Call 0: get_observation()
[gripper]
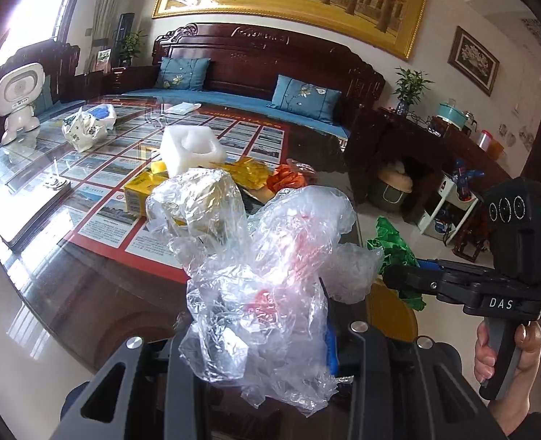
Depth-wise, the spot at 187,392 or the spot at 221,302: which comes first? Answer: spot at 187,392
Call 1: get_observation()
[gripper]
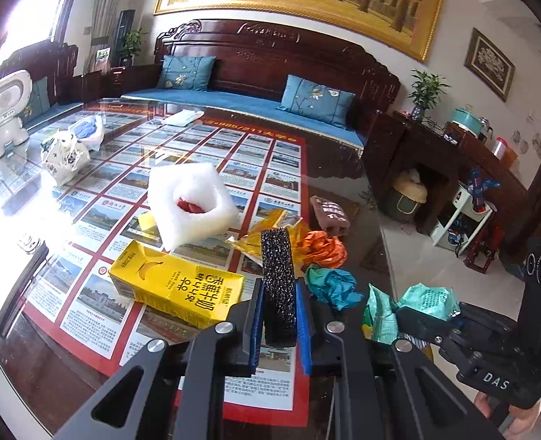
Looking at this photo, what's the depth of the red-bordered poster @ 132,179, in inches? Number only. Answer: 13.1
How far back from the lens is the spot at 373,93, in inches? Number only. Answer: 54.4
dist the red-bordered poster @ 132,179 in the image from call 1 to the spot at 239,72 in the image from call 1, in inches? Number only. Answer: 64.3
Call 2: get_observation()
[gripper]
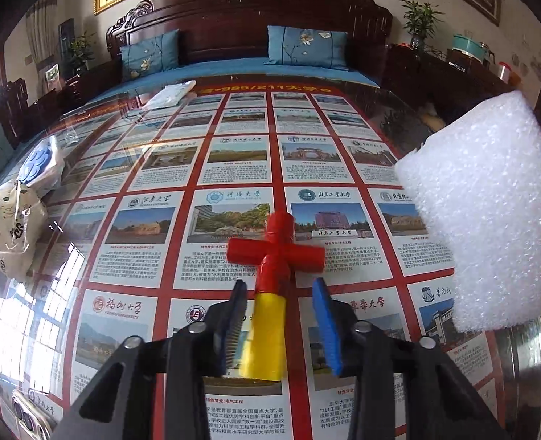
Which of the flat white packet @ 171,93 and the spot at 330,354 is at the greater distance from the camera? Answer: flat white packet @ 171,93
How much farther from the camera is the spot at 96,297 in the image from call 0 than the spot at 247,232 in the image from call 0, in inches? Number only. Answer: 2.3
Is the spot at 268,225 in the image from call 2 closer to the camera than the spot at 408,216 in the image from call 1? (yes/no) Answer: yes
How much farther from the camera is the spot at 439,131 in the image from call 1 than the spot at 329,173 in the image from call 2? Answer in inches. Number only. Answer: 39.5
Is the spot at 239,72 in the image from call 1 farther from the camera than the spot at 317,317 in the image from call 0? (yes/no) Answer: yes
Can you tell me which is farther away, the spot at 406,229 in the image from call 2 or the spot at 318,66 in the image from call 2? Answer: spot at 318,66 in the image from call 2
